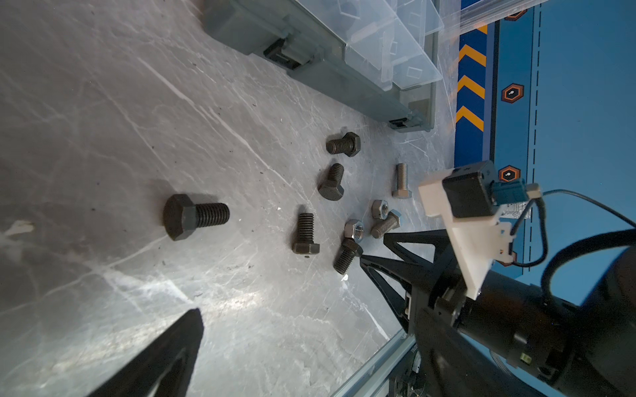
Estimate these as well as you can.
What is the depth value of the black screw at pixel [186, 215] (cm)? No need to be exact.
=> 12 centimeters
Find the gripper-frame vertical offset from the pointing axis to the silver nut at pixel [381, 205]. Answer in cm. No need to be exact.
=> 6 centimeters down
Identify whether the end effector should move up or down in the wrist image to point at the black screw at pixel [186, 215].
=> Up
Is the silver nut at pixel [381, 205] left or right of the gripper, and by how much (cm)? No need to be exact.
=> 10 centimeters to the right
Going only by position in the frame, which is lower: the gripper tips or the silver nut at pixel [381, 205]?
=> The gripper tips
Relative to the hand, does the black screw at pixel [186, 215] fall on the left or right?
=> Left
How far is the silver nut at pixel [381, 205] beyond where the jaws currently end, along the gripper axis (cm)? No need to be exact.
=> 19 centimeters
